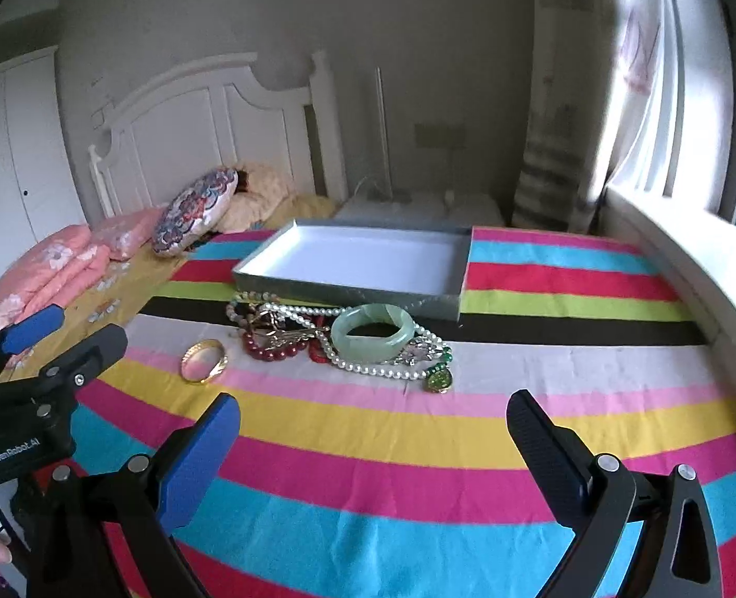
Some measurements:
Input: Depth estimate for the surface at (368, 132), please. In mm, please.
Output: Around 1012 millimeters.
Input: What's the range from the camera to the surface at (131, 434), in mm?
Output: Around 234 millimeters.
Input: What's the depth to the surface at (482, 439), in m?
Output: Around 0.212 meters.
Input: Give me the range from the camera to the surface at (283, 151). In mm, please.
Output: Around 1093 millimeters.
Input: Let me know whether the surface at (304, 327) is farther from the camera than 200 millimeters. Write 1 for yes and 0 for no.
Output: 1
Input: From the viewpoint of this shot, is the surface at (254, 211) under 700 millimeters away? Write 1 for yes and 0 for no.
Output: 0
